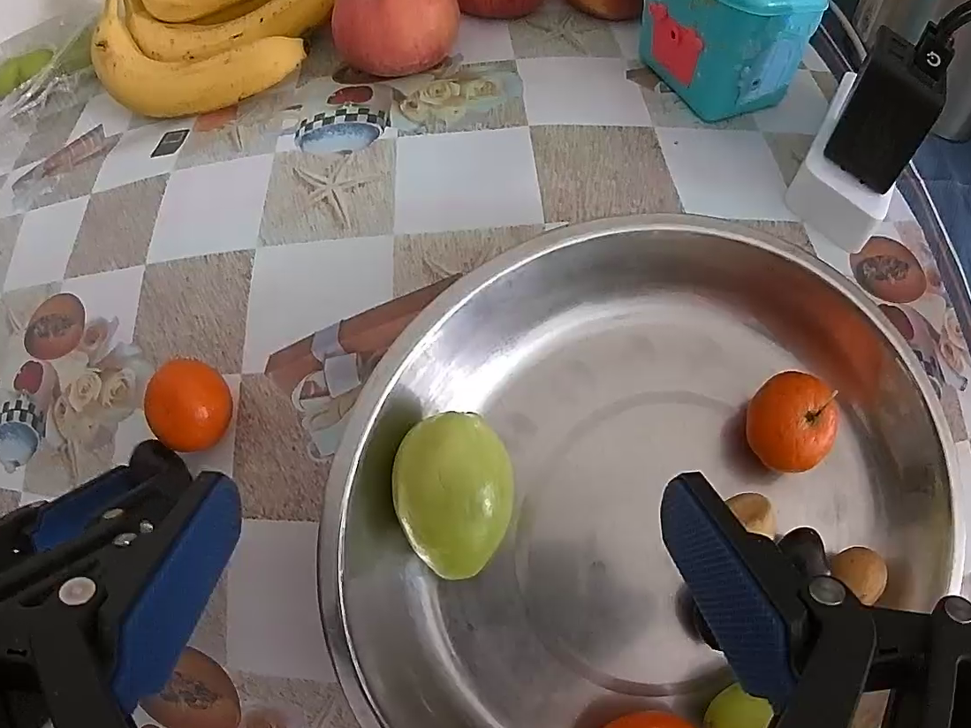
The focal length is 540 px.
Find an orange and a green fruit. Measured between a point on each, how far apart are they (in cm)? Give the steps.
Orange: at (186, 396), depth ≈ 18.4 cm
Green fruit: at (451, 475), depth ≈ 15.8 cm
Offset across the image ≈ 10.0 cm
Depth offset = 18.4 − 15.8 = 2.6 cm
Total distance = √(offset across the image² + depth offset²) = √(10.0² + 2.6²) = 10.3 cm
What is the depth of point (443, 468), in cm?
15.9
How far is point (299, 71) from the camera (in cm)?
30.8
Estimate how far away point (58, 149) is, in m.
0.317
